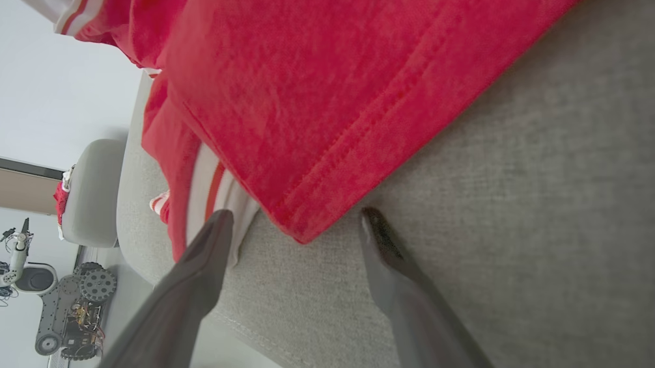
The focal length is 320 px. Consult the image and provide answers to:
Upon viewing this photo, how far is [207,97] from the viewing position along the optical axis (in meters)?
0.10

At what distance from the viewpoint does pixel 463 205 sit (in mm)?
74

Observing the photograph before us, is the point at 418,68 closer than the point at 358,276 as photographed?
Yes

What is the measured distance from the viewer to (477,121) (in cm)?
7.2

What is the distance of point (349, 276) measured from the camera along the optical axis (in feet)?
0.32

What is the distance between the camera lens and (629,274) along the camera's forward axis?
0.171 ft

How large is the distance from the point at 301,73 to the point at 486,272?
65 millimetres

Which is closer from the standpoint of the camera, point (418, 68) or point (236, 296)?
point (418, 68)

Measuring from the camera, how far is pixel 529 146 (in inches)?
2.57

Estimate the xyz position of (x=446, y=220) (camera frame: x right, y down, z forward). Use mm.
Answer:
(28, 9, 77)

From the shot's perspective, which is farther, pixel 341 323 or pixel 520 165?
pixel 341 323

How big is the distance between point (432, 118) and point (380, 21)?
2.5 centimetres

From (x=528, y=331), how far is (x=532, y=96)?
46mm

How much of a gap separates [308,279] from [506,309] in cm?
6.4

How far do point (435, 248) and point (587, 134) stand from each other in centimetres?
3.7

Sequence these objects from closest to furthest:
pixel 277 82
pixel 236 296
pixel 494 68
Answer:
pixel 494 68
pixel 277 82
pixel 236 296

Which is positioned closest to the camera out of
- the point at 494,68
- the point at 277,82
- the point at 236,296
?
the point at 494,68

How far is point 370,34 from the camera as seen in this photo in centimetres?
7.8

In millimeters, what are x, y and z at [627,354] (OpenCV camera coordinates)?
(49, 28, 51)

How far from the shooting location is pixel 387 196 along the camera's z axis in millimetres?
91

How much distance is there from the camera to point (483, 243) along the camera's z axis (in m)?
0.07

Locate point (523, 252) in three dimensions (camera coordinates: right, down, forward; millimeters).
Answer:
(39, 14, 64)
